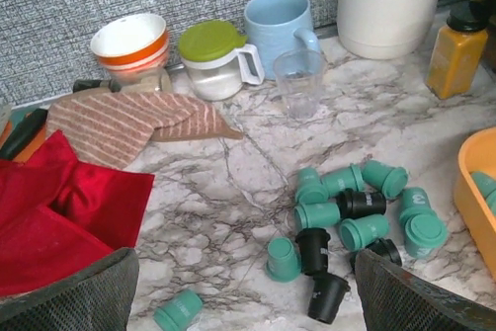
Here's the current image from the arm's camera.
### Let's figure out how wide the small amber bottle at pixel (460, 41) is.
~5.3cm

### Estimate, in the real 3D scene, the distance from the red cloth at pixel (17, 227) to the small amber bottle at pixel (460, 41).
~53.5cm

